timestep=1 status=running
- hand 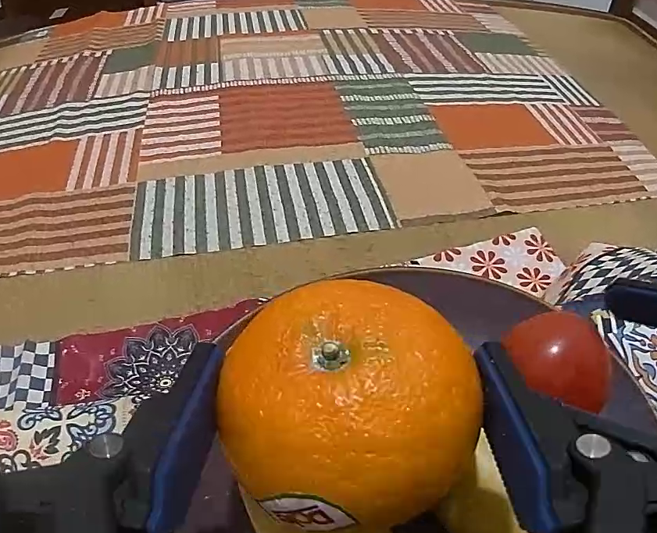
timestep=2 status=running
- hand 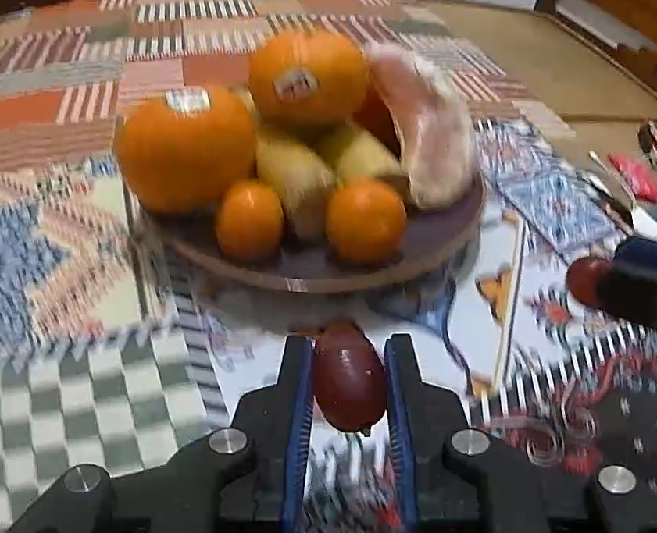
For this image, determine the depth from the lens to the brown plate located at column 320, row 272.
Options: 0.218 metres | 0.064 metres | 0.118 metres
0.218 metres
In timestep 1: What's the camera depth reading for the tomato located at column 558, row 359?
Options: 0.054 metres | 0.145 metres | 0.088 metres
0.145 metres
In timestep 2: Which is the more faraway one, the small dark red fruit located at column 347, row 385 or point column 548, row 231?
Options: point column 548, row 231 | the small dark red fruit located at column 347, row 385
point column 548, row 231
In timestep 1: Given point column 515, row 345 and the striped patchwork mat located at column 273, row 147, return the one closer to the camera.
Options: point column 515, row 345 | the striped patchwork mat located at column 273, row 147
point column 515, row 345
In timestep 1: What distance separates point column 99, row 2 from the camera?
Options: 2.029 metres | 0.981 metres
2.029 metres
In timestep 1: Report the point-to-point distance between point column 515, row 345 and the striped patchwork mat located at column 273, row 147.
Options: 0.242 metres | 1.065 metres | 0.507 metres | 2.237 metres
0.507 metres
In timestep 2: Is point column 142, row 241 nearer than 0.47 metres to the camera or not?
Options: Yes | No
Yes
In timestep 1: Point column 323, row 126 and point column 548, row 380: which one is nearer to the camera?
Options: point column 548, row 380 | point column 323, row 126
point column 548, row 380
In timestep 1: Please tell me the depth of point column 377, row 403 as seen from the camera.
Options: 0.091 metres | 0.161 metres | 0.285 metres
0.091 metres
